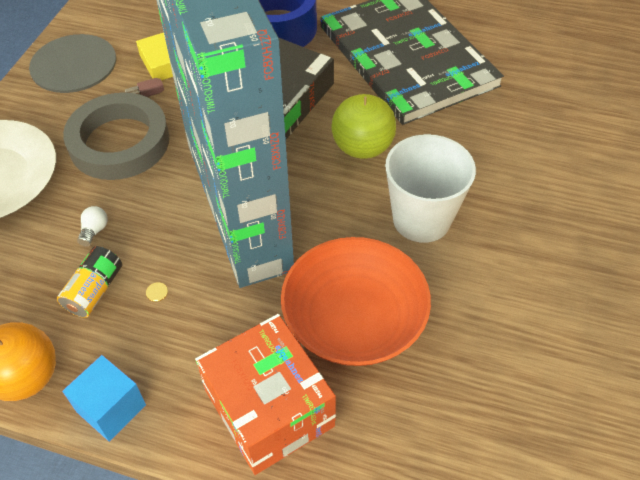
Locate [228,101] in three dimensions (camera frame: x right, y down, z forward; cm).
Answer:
(-6.5, -9.8, 52.3)

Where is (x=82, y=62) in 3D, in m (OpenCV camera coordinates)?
(-0.291, -0.218, 0.904)

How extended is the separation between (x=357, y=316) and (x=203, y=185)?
22.2 centimetres

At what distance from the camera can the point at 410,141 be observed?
717 mm

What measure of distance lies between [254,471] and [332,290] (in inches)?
7.39

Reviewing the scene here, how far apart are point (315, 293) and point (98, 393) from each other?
21.5 cm

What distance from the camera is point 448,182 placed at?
0.742 metres

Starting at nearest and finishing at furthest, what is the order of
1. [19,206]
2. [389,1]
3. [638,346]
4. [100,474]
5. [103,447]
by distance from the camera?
[103,447]
[638,346]
[19,206]
[389,1]
[100,474]

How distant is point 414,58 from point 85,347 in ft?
1.645

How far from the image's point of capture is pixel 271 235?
0.662m

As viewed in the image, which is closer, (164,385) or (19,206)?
(164,385)

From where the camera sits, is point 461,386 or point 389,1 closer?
point 461,386

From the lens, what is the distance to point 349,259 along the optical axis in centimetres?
70.9

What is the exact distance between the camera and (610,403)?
0.637 m

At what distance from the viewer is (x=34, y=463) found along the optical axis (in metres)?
1.502

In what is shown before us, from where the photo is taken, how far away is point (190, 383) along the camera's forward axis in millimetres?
652

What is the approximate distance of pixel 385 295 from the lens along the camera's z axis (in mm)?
699
